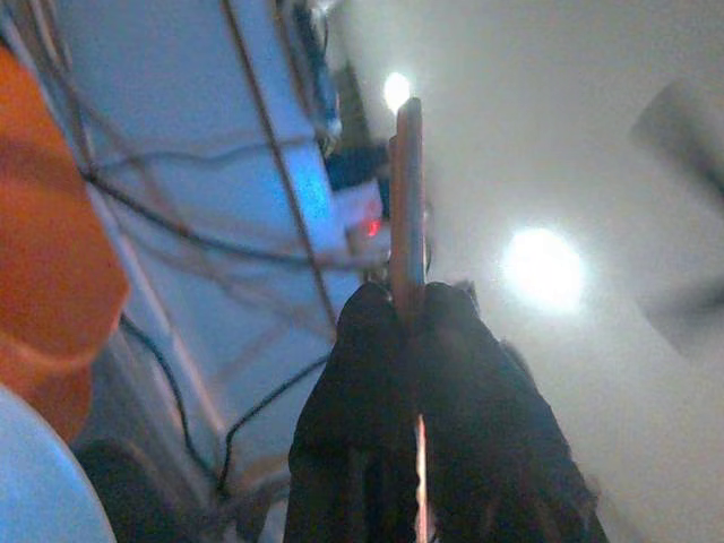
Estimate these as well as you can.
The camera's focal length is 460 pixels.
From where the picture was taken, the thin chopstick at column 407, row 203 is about 9.3 cm away.
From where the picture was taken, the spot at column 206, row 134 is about 39.6 cm away.
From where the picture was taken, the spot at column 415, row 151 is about 9.4 cm away.
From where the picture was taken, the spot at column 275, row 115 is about 40.3 cm away.
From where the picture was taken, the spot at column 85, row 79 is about 35.9 cm away.
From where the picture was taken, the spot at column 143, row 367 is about 45.1 cm away.
